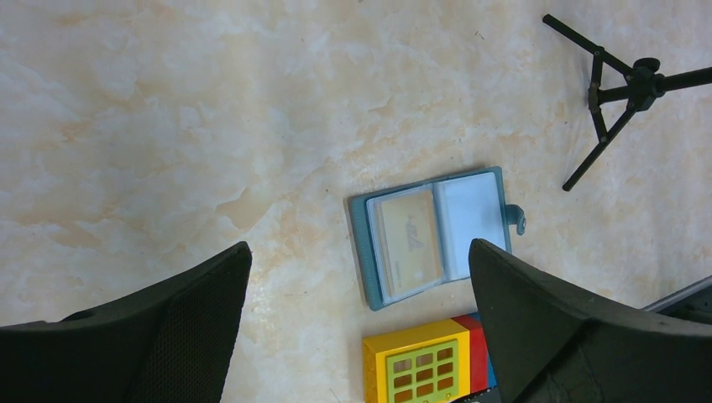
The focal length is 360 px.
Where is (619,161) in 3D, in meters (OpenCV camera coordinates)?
(0.318, -0.049, 0.444)

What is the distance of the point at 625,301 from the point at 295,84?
1.605 feet

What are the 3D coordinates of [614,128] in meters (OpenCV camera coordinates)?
(0.262, -0.075, 0.373)

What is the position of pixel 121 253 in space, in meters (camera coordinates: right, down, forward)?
(-0.173, 0.038, 0.258)

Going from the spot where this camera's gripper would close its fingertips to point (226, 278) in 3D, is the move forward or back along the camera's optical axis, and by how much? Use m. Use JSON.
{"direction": "back", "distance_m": 0.031}

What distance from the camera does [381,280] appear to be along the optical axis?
32.1 cm

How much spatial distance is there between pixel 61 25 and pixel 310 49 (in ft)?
0.55

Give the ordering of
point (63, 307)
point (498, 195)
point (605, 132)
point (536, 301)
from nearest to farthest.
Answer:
point (536, 301) → point (63, 307) → point (498, 195) → point (605, 132)

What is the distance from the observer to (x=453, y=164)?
35.6cm

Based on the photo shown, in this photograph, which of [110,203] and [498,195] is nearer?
[110,203]

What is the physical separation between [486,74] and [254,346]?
0.33m

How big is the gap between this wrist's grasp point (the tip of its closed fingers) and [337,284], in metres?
0.18

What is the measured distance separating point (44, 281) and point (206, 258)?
0.10m

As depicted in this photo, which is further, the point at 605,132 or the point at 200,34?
the point at 605,132

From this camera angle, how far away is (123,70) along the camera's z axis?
9.88 inches

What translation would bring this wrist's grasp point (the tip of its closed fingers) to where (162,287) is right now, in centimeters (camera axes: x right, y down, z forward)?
(-5.2, 0.3, -5.5)

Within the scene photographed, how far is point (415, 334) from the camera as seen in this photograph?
0.34 meters

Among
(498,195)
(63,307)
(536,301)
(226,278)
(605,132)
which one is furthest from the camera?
(605,132)

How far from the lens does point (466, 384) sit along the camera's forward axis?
13.44 inches

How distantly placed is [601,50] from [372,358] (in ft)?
1.23

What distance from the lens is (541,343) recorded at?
89mm

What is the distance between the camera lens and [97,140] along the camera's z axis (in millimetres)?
249

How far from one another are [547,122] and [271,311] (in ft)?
1.13

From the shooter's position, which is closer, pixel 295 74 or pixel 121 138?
pixel 121 138

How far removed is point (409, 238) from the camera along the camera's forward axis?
12.96 inches

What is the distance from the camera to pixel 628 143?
0.45 meters

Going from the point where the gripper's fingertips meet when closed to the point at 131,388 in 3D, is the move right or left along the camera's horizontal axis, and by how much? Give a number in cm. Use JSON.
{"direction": "left", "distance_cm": 4.5}
